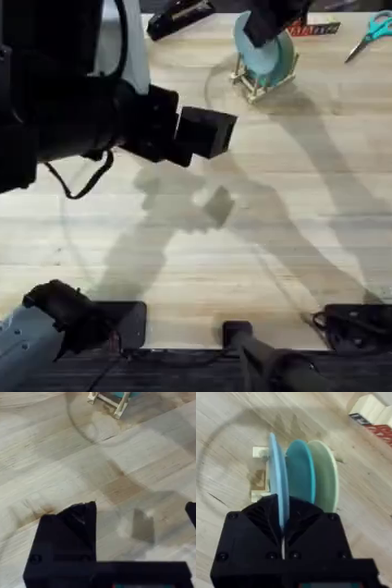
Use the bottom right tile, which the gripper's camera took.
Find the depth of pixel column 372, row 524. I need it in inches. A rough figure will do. Roughly 15 inches
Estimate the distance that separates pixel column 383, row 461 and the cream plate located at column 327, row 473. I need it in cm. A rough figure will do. Roughly 17 centimetres
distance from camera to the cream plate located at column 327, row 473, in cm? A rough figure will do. Roughly 22 centimetres
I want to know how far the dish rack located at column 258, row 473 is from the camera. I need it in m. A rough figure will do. Roughly 0.30 metres
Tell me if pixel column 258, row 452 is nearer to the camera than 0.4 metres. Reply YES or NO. YES
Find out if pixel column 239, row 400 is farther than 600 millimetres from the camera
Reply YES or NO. NO
